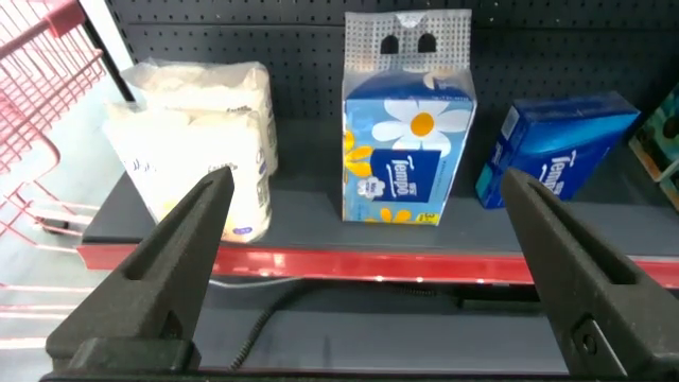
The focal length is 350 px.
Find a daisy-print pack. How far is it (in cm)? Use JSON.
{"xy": [559, 134], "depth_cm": 42.3}
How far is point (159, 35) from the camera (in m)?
0.56
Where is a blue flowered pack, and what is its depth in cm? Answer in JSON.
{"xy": [408, 97], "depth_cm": 34.8}
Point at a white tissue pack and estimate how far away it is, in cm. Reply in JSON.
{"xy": [173, 143], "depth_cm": 37.5}
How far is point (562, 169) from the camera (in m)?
0.47
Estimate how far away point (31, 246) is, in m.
1.04
